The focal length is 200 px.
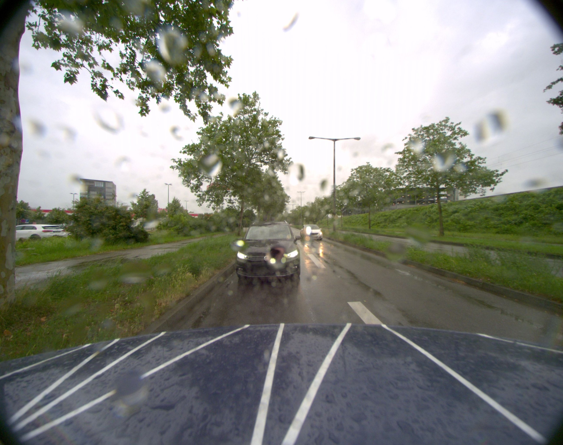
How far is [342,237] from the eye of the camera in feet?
54.3

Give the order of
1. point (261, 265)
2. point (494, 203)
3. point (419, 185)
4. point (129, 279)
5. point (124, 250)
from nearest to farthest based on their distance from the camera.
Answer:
point (261, 265) → point (129, 279) → point (124, 250) → point (419, 185) → point (494, 203)

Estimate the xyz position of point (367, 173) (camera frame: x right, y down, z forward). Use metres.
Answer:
(13.71, -8.18, 31.79)

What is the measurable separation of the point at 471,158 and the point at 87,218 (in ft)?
99.0

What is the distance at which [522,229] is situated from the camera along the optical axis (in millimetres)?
20874

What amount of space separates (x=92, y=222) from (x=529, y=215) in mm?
41007

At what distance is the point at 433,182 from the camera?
18.1m

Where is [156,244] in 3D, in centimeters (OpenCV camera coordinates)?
(-969, 155, 1525)

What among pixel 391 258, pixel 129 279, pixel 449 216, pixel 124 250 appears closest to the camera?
pixel 129 279

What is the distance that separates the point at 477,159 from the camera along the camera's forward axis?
568 inches

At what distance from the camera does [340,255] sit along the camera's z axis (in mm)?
9568

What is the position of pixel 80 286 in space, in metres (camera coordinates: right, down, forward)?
(-4.42, 1.33, 4.31)

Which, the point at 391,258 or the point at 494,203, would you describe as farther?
the point at 494,203

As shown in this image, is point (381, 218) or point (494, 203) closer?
point (494, 203)

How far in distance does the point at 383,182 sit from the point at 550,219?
17.6 meters

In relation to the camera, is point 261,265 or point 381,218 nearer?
point 261,265

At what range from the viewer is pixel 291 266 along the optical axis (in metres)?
4.96

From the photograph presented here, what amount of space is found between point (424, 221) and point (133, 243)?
151ft

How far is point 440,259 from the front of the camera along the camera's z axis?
22.6ft

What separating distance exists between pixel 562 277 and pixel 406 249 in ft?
16.0

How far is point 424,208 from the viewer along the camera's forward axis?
43.4m

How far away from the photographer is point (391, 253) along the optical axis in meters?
8.33

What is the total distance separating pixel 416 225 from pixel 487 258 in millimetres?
37870
